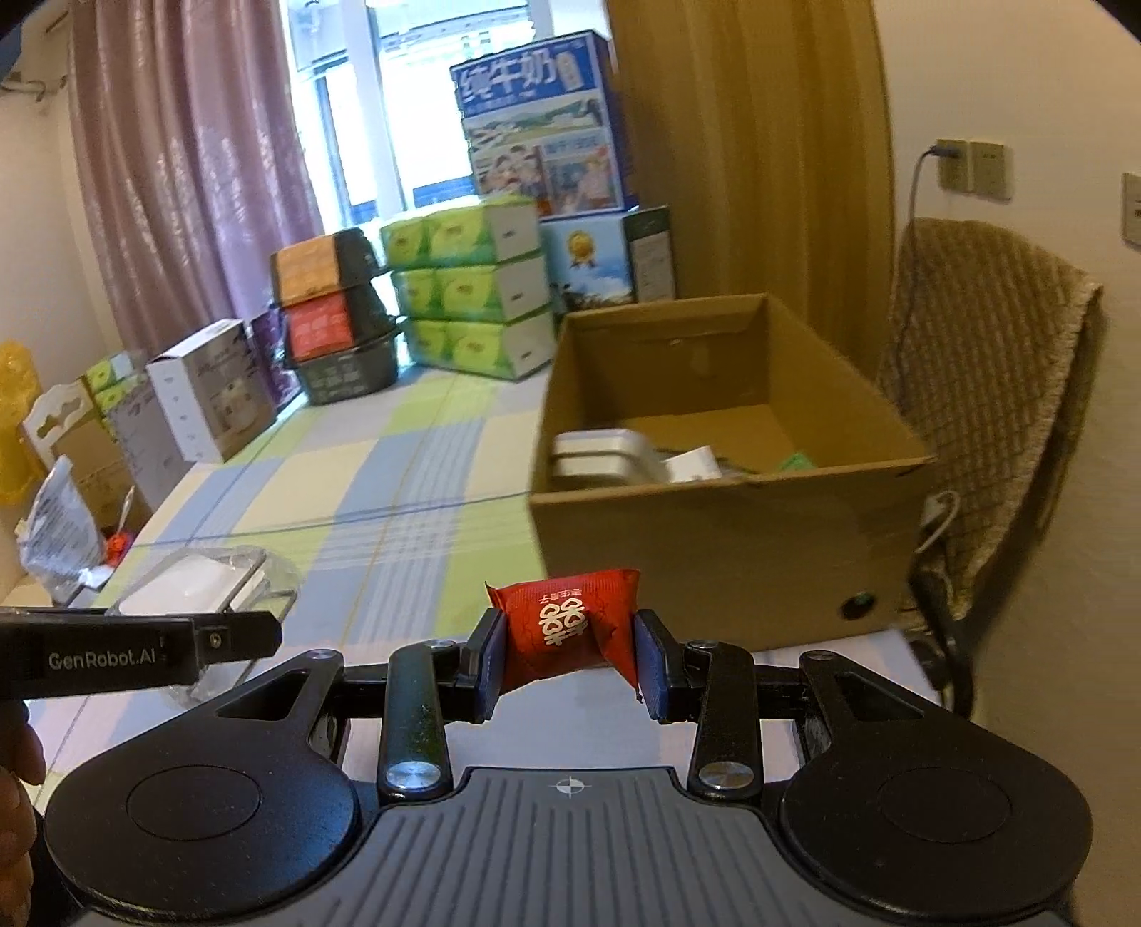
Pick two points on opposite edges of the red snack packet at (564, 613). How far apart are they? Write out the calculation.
True size ~ 2.5 cm
Opposite edges: (563, 578), (566, 672)
Size in pixels = sqrt((566 - 563)**2 + (672 - 578)**2) = 94 px
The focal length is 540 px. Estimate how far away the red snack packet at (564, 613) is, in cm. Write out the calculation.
Depth = focal length * true size / size in pixels = 540 * 2.5 / 94 = 14.4 cm
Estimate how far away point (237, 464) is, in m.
0.68
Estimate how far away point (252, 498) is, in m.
0.59
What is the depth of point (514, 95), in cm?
59.7
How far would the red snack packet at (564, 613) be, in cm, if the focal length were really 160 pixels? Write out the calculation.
Depth = focal length * true size / size in pixels = 160 * 2.5 / 94 = 4.3 cm
